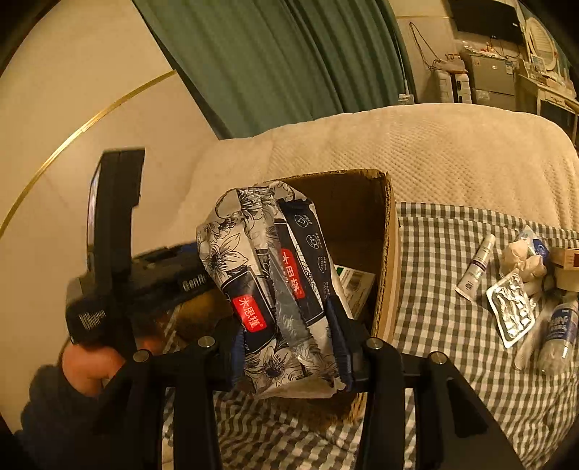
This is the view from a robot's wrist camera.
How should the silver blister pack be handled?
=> Grip it gently by its edges.
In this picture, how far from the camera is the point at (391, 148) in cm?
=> 41.5 cm
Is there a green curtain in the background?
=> Yes, a green curtain hangs in the background.
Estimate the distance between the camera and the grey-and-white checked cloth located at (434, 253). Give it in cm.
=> 29.6 cm
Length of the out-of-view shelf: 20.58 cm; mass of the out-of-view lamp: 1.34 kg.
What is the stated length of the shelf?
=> The stated length of the shelf is 20.58 cm.
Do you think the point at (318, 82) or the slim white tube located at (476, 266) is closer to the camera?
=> the slim white tube located at (476, 266)
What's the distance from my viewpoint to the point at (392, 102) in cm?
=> 173.3 cm
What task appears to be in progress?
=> Moving a patterned packet into or out of a cardboard box.
